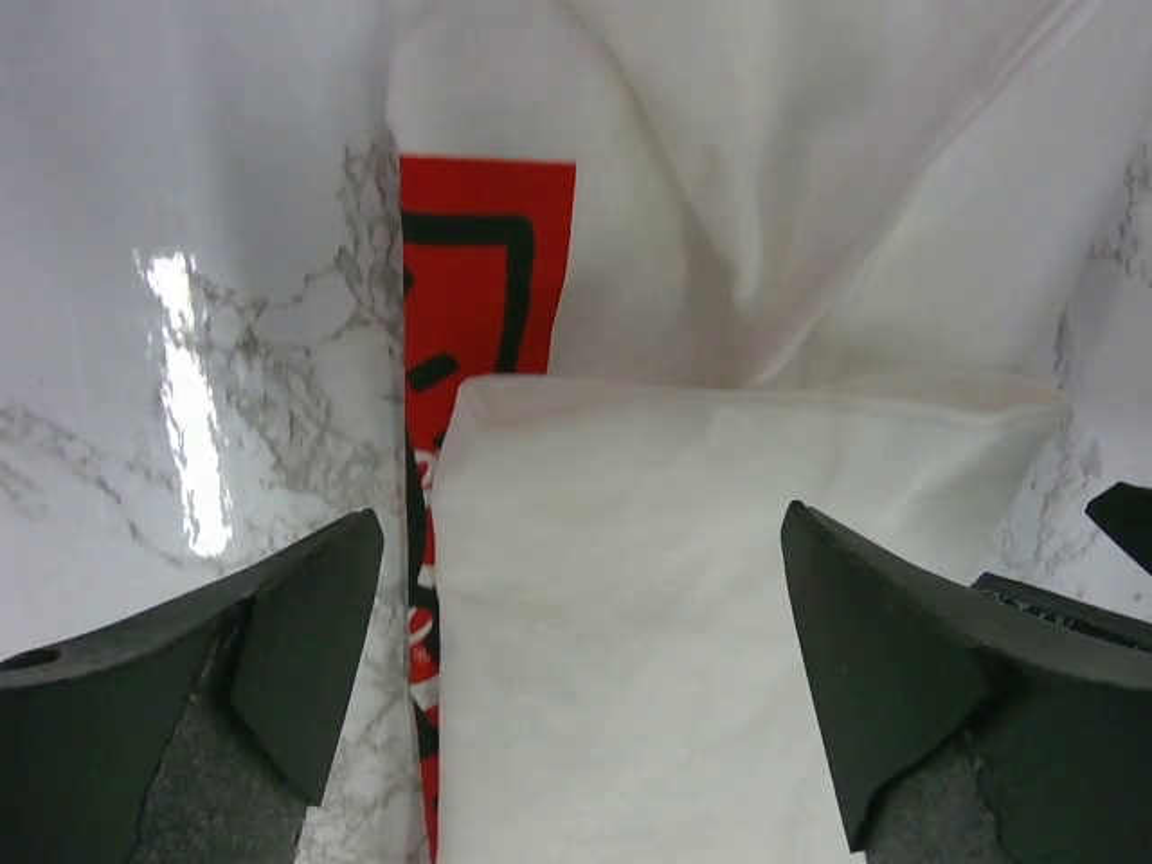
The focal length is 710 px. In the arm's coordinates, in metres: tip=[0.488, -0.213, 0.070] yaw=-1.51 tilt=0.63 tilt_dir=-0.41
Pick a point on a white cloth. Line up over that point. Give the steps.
White cloth: at (630, 720)
Going straight down, the gripper lands at: (540, 470)
Error right in the picture ≈ 0.028 m
Error up in the picture ≈ -0.090 m
Picture right, in the arm's axes = (cos(yaw), sin(yaw)) = (cos(-1.51), sin(-1.51)) = (0.061, -0.998)
Picture up, in the arm's axes = (-sin(yaw), cos(yaw)) = (0.998, 0.061)
Move = error right * picture right + error up * picture up = 0.028 * (0.061, -0.998) + (-0.090) * (0.998, 0.061) = (-0.088, -0.033) m
Target = tip + move = (0.488, -0.213) + (-0.088, -0.033) = (0.400, -0.246) m
Distance to move = sqrt((-0.088)^2 + (-0.033)^2) = 0.094 m
Lined up to begin with (within 0.02 m)? 0.094 >= 0.02, so no
